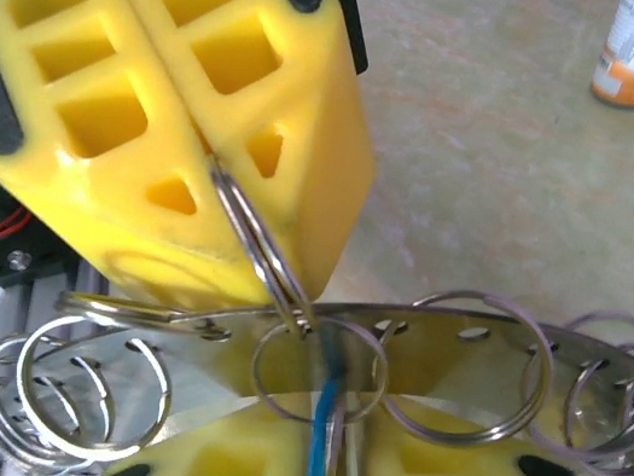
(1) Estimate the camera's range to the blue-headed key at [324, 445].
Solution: ~70 millimeters.
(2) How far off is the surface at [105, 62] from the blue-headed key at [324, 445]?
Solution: ~61 millimeters.
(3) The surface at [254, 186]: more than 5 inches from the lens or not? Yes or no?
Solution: No.
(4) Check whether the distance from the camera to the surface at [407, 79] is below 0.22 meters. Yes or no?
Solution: No.
